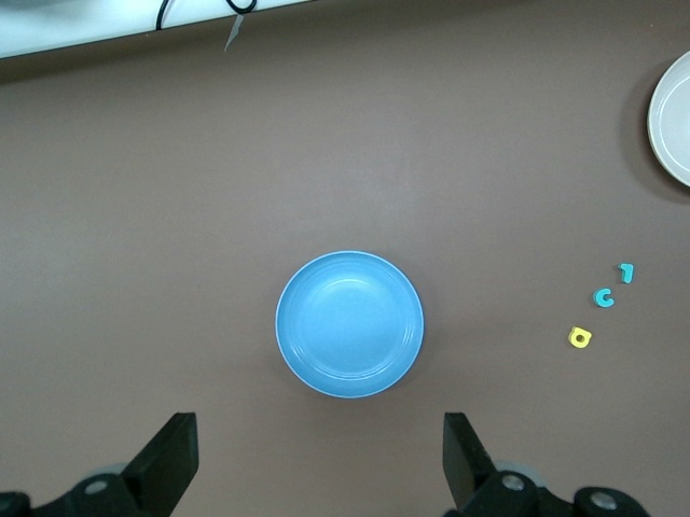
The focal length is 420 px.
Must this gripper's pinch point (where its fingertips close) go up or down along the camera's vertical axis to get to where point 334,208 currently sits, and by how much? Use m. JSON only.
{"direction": "up", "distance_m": 0.138}

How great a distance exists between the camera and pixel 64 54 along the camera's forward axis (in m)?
0.591

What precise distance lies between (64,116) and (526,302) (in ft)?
2.302

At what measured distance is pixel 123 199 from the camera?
0.591m

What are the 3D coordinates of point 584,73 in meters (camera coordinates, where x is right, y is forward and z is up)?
(0.318, 0.557, 0.255)

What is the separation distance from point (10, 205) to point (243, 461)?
499mm

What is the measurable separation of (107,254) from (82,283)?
0.185ft

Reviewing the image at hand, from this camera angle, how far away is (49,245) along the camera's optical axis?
0.598m

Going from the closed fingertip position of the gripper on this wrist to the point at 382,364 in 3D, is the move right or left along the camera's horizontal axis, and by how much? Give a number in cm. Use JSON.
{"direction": "right", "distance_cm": 5.6}

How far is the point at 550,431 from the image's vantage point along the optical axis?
56.8 centimetres

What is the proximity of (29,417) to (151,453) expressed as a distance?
25.82 inches

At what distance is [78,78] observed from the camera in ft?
1.939

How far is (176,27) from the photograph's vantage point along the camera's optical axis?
22.94 inches

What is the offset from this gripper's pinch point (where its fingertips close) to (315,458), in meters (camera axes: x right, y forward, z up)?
(-0.036, 0.421, -0.212)

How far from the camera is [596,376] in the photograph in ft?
1.852

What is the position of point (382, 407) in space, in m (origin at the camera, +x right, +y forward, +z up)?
(0.047, 0.579, -0.201)

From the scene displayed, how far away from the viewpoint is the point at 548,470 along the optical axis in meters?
0.569

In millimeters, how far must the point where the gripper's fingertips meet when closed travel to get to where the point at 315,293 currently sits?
410

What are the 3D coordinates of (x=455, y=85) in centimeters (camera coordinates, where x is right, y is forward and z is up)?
(14.6, 56.5, 24.2)

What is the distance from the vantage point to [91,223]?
59.4 centimetres

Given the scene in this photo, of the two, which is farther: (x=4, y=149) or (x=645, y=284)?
(x=4, y=149)

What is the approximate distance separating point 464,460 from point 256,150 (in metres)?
0.533

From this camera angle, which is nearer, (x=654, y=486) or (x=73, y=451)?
(x=654, y=486)

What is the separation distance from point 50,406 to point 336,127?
0.576 m

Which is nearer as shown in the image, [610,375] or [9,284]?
[610,375]
